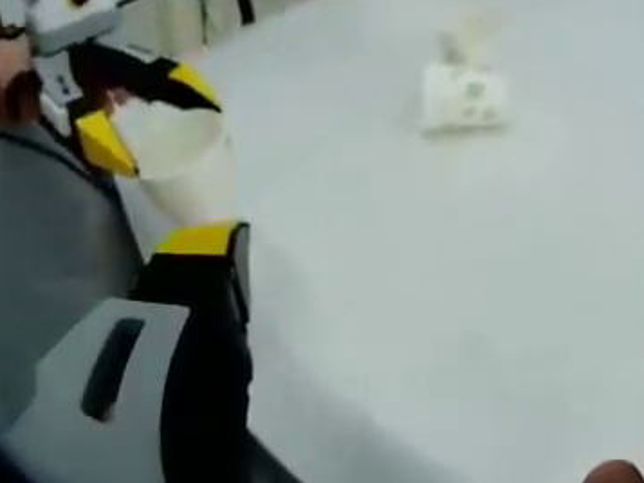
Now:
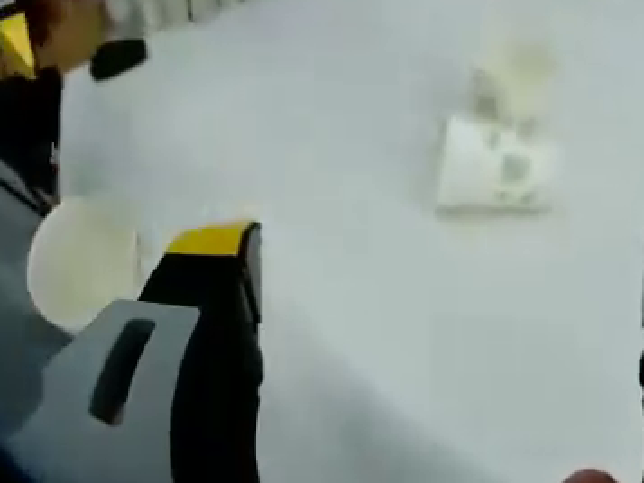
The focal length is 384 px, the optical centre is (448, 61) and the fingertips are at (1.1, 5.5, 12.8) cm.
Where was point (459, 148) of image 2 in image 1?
[433, 87]
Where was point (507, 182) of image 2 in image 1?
[470, 100]
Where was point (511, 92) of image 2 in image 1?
[467, 43]
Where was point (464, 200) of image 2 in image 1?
[439, 122]
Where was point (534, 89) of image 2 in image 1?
[486, 41]
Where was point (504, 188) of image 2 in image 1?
[468, 105]
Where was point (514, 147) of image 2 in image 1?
[473, 78]
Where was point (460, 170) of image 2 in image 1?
[435, 102]
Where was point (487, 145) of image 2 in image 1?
[453, 79]
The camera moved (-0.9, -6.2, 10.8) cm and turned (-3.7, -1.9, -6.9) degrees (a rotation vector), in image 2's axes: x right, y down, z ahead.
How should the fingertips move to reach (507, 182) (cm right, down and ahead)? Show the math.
Match in image 1: (470, 100)
Lens distortion: small
Corrected for the turn = (470, 100) rotated by (3.7, 1.9, 6.9) degrees = (479, 78)
Disparity in y = 78 - 182 = -104 px
Pixels from centre = 78 - 61 = 17 px
Depth = (focal length · move down - pixels from centre · move ahead) / disparity = (384 · (-6.2) - 17 · 10.8) / (-104) = (-2380.8 - 183.6) / (-104) = -2564.4 / (-104) = 24.7 cm
Right of the camera ≈ 4.0 cm
Down from the camera ≈ 8.1 cm
From the fingertips = (right, down, depth) - fingertips = (4.0, 8.1, 24.7) - (1.1, 5.5, 12.8) = (2.9, 2.6, 11.9) cm
Between the fingers? no
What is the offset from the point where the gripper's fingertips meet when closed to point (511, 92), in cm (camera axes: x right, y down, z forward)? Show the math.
Match in image 1: (467, 43)
Lens distortion: small
Corrected for the turn = (467, 43) rotated by (3.7, 1.9, 6.9) degrees = (483, 21)
Disparity in y = 21 - 92 = -71 px
Pixels from centre = 21 - 61 = -40 px
Depth = (focal length · move down - pixels from centre · move ahead) / disparity = (384 · (-6.2) - (-40) · 10.8) / (-71) = (-2380.8 - (-432)) / (-71) = -1948.8 / (-71) = 27.4 cm
Right of the camera = (x - centre x) · depth / focal length = (511 - 448) · 27.4 / 384 = 4.5 cm
Down from the camera = (y - centre y) · depth / focal length = (92 - 61) · 27.4 / 384 = 2.2 cm
From the fingertips = (right, down, depth) - fingertips = (4.5, 2.2, 27.4) - (1.1, 5.5, 12.8) = (3.4, -3.3, 14.6) cm
Between the fingers? no
